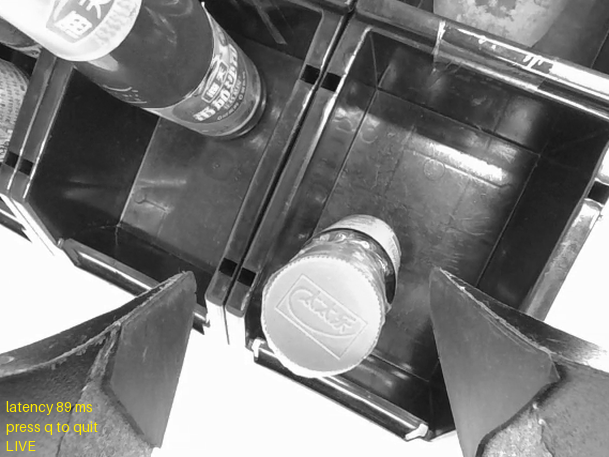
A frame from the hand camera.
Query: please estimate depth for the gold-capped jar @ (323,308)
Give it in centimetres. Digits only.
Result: 9.7
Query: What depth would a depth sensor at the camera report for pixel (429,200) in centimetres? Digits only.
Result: 23.9
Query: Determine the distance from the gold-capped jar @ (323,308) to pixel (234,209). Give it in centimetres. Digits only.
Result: 17.6
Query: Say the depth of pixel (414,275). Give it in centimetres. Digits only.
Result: 24.1
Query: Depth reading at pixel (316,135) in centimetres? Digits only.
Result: 17.4
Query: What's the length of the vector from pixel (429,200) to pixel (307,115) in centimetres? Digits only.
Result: 10.0
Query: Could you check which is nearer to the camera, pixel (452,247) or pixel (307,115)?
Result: pixel (307,115)
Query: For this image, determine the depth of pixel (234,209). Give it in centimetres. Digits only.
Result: 26.4
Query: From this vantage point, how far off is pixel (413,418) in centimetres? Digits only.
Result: 20.3
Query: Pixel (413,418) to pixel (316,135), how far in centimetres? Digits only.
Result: 14.3
